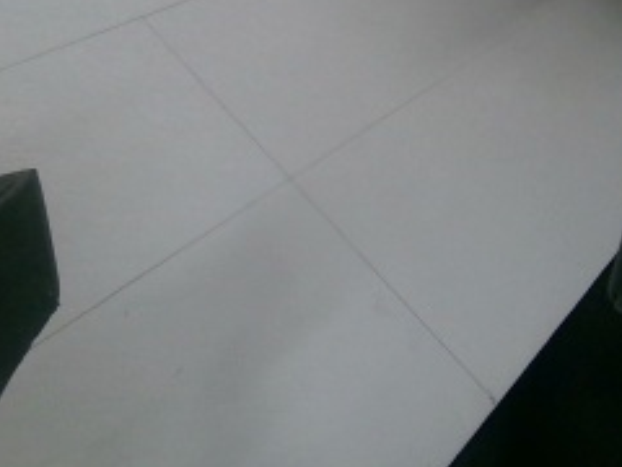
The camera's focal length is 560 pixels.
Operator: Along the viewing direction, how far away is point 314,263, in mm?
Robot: 199 millimeters
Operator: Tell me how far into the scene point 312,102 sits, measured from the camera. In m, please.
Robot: 0.235 meters
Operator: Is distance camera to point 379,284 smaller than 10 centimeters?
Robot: no
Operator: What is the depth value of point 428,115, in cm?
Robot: 25.2 centimeters
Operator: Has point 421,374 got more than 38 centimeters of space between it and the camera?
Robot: no
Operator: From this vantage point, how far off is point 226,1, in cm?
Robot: 24.8 centimeters
